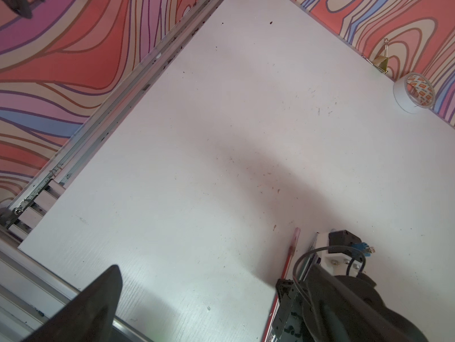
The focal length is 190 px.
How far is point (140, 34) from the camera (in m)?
0.360
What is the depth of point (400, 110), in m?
0.467
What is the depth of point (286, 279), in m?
0.331
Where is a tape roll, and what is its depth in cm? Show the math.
Position in the image: (412, 88)
Edges: (404, 76), (422, 108)
Size in pixels = sqrt((422 - 404)^2 + (108 - 76)^2) = 37 px
Real size: about 8.3 cm
Depth = focal length * real size / size in pixels = 190 * 8.3 / 37 = 42.6 cm
